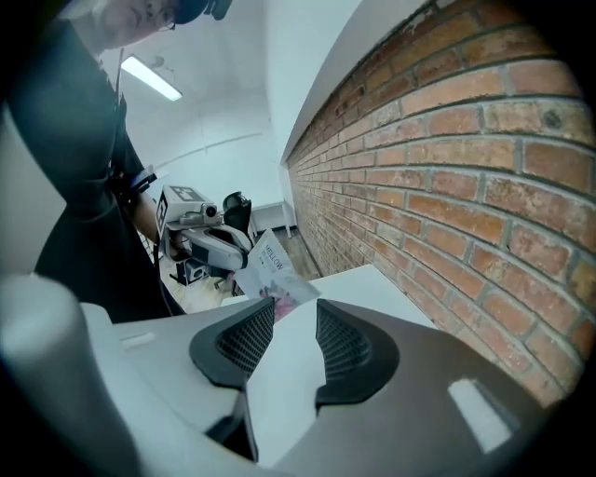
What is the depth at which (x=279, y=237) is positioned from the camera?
2932 millimetres

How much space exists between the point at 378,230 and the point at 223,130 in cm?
333.2

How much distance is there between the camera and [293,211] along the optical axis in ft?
9.925

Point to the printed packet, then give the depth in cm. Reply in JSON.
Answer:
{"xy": [271, 271], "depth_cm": 15.1}

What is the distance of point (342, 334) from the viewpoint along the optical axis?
7.1 cm

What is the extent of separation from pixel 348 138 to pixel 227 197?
114.0 cm

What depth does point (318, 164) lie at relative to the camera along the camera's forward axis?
915mm

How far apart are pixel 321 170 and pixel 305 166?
43.9 centimetres

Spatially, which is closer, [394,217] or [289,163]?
[394,217]

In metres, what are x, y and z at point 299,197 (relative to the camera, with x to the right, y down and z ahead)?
(0.049, -0.528, 2.014)

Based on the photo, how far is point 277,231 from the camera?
126.87 inches

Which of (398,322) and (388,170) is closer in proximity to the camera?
(398,322)

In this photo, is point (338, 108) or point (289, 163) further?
point (289, 163)

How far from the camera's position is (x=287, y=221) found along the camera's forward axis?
2964 mm

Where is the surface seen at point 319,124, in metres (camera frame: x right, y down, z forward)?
(0.139, -0.639, 0.689)

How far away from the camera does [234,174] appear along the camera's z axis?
104.78 inches

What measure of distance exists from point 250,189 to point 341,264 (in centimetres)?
256.0

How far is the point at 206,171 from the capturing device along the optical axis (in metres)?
2.568
